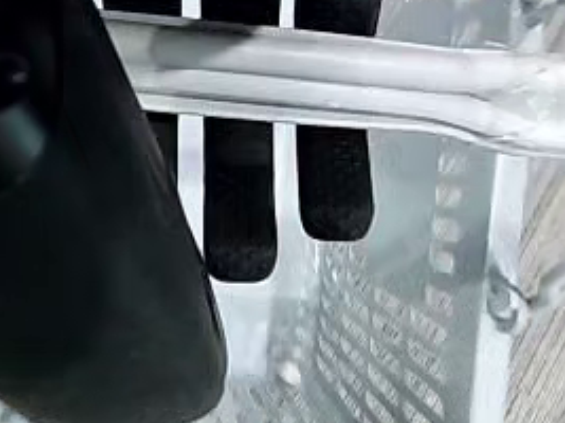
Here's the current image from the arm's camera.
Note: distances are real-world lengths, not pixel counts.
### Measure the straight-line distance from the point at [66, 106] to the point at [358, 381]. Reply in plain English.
Measured point to point, the point at [66, 106] and the point at [358, 381] are 324 mm apart.

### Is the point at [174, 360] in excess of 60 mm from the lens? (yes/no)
yes

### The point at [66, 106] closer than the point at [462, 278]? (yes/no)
yes

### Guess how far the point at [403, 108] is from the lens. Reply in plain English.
From where the picture was taken, the point at [403, 108] is about 122 mm away.

